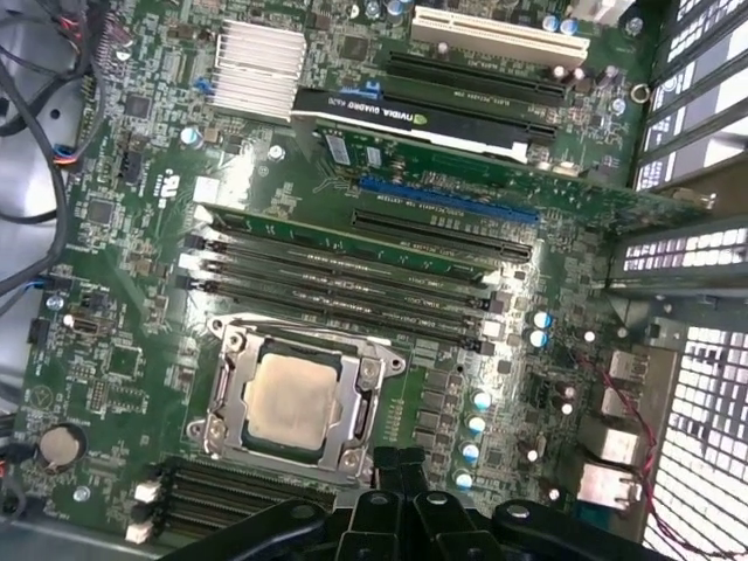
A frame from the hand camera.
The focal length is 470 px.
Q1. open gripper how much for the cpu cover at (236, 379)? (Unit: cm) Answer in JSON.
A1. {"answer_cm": 8.2}

